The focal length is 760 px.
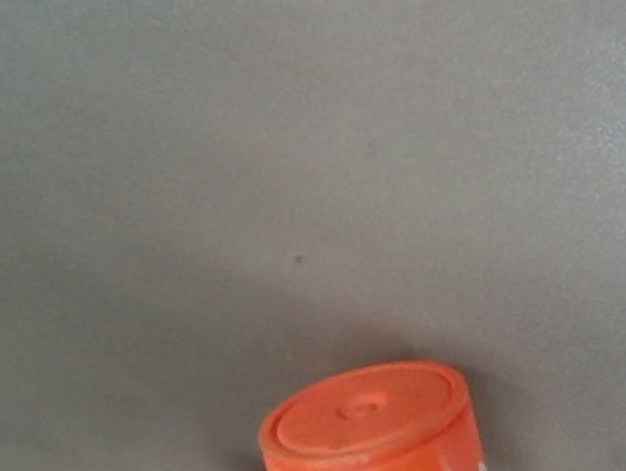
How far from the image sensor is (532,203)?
172mm

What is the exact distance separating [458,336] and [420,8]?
77 millimetres

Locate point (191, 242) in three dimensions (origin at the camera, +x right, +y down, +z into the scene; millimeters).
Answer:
(-28, 1, 181)

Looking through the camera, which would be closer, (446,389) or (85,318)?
(446,389)

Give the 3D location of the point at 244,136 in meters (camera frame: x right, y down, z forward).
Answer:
(-0.015, -0.023, 0.175)

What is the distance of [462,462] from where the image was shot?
152 millimetres

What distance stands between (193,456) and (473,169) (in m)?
0.10

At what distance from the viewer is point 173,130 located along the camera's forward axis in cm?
17.6

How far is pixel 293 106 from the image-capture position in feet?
0.57

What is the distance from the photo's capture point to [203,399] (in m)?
0.19

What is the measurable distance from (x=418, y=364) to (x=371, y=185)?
0.142ft

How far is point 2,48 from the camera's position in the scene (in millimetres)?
176

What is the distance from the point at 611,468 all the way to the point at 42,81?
0.536 ft

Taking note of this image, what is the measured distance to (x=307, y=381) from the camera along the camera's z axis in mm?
186

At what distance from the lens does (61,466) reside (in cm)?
19.6

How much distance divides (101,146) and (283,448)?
0.259ft

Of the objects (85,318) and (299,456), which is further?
(85,318)

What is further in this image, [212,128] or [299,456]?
[212,128]

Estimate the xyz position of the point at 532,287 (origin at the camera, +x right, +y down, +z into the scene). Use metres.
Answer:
(0.052, 0.012, 0.176)

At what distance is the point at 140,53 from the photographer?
17.3 cm

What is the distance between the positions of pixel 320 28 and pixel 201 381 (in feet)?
0.29
